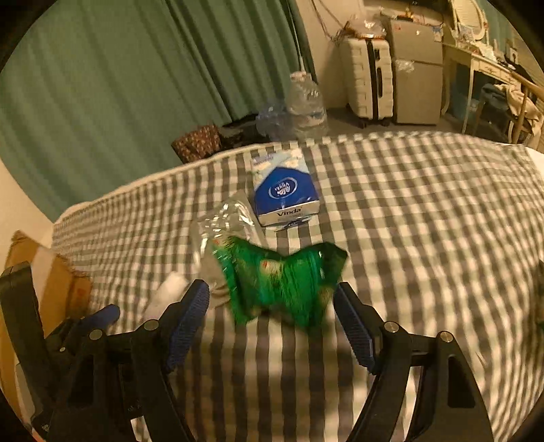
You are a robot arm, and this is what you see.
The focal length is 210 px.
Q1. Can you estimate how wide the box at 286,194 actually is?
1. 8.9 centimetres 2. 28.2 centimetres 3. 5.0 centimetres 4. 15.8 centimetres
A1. 3

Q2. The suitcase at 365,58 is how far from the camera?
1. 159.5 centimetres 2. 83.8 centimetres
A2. 2

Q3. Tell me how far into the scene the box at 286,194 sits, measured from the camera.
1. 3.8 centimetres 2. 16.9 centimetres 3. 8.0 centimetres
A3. 2

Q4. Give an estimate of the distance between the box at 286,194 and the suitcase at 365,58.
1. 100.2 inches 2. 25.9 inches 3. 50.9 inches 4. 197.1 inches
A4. 3

